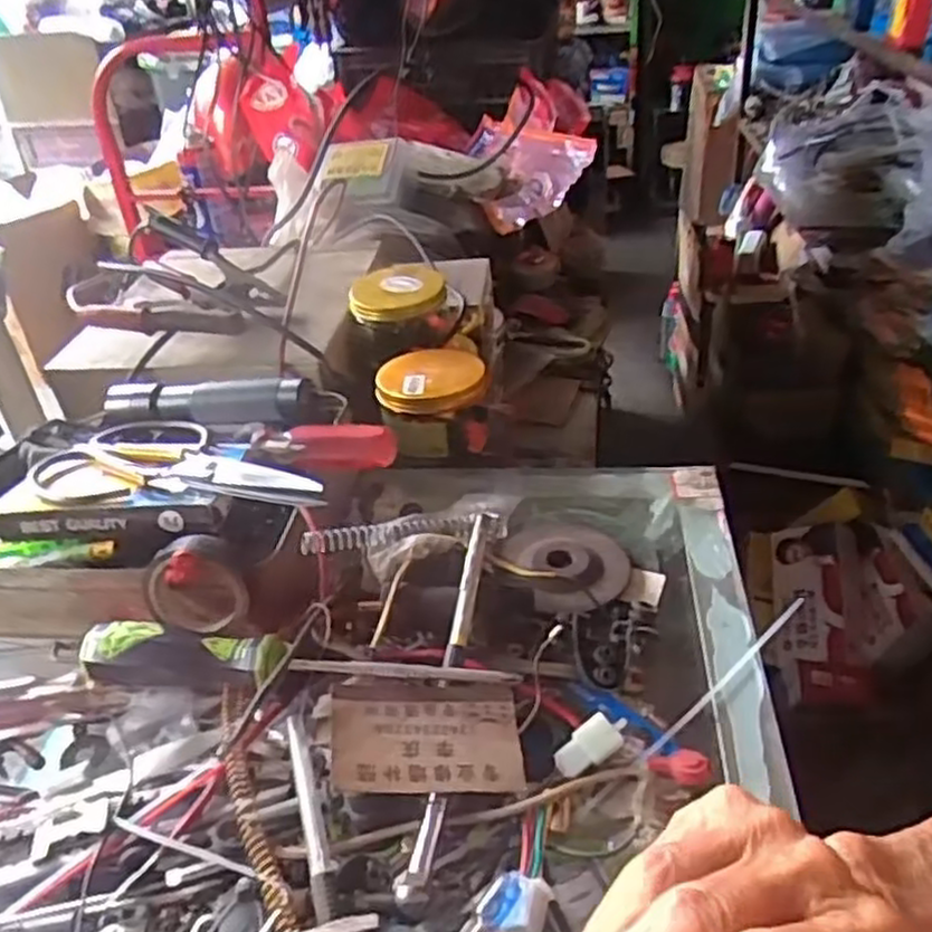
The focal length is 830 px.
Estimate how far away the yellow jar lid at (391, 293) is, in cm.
70.7
